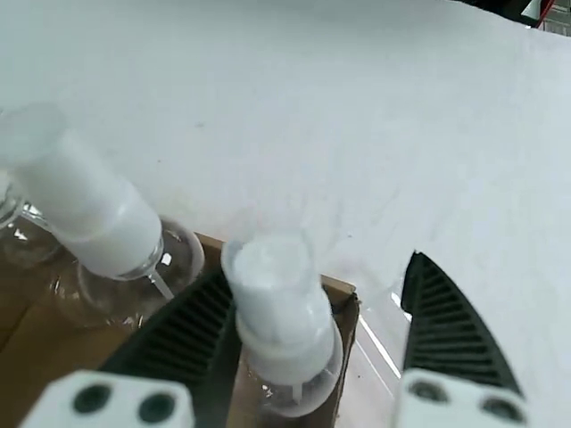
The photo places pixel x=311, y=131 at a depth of 11.1 inches.
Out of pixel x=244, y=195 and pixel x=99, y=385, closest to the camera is pixel x=99, y=385.
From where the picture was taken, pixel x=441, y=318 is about 3.8 inches away.
